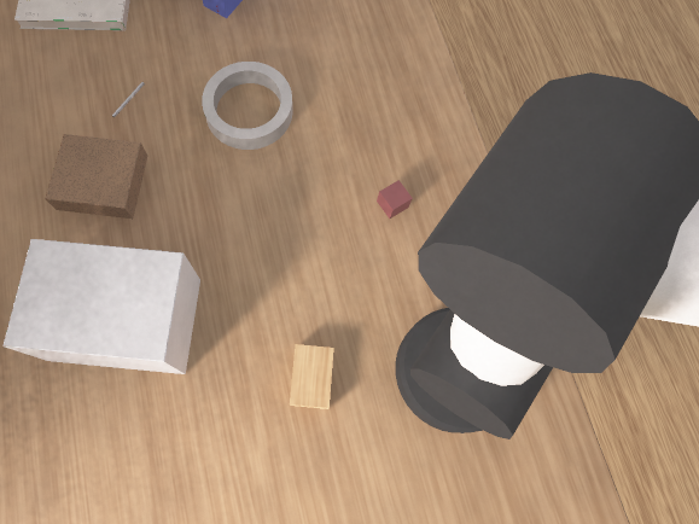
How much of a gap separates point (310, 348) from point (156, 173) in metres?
0.264

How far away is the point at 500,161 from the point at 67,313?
1.298 feet

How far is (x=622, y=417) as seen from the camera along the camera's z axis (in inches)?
49.40

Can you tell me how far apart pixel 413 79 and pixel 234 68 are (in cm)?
21.1

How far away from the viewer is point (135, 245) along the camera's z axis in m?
0.595

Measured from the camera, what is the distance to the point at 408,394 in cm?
53.7

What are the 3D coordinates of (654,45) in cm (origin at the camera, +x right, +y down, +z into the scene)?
(80.4, -57.3, 156.5)

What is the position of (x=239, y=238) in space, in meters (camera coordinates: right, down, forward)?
(-0.119, -0.025, 0.606)

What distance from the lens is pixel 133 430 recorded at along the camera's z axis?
538 mm

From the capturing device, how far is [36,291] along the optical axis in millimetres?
482

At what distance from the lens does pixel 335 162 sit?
642 mm

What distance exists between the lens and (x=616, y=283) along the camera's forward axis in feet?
0.712

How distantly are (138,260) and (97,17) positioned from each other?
35.4cm

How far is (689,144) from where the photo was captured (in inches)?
9.30

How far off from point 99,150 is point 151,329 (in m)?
0.232

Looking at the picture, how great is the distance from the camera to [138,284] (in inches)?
19.32

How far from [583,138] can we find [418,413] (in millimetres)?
366

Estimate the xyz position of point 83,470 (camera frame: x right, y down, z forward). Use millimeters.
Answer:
(-252, 198, 523)
